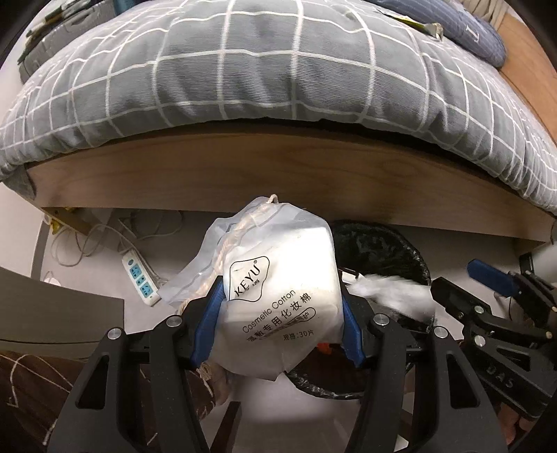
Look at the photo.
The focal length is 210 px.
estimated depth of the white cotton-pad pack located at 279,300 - 8.6cm
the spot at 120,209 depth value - 58.2cm
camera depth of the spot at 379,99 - 10.7cm
